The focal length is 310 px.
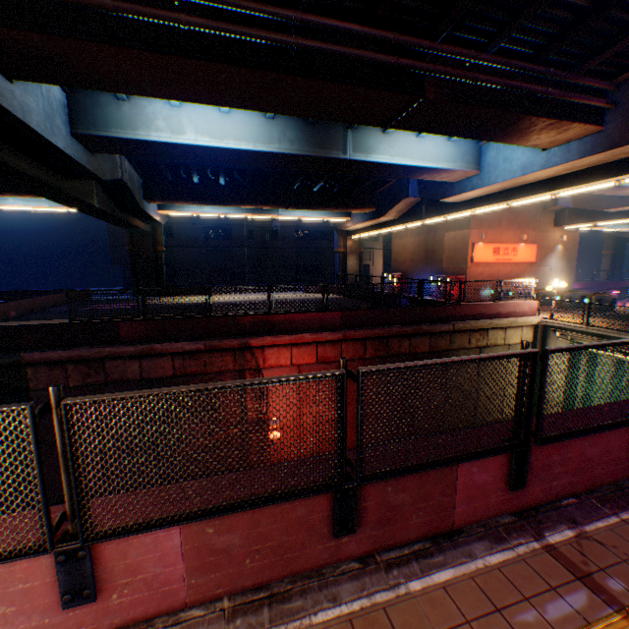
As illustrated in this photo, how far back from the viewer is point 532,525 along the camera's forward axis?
12.7 feet

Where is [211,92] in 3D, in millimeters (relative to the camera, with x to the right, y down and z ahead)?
(-2776, -5990, 8500)

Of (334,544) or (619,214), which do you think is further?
(619,214)

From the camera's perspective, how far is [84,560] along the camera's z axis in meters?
2.56

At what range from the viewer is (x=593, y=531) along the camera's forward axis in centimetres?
383

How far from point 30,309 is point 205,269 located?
914 inches

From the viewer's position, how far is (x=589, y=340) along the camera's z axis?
625 inches

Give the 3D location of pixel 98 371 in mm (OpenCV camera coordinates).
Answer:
(-8167, 2177, 11906)

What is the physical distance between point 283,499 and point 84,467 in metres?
1.62

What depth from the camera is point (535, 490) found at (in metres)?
4.14

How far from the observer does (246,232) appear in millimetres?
44156

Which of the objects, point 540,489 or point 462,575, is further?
point 540,489

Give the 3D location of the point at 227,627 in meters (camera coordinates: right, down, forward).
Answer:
(-0.78, 2.80, 2.81)

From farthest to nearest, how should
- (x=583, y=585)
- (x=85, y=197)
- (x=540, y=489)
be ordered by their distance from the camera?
(x=85, y=197) > (x=540, y=489) > (x=583, y=585)

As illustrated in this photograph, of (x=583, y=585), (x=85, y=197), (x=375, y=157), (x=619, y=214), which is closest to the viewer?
(x=583, y=585)

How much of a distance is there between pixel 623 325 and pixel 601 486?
51.5 feet

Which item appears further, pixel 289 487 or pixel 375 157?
pixel 375 157

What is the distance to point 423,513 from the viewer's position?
3641 millimetres

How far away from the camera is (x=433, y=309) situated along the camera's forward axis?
52.6 ft

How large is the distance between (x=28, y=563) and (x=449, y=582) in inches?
150

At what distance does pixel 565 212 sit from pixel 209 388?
3402 centimetres

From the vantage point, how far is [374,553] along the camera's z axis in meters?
3.49

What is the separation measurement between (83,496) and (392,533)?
308 cm
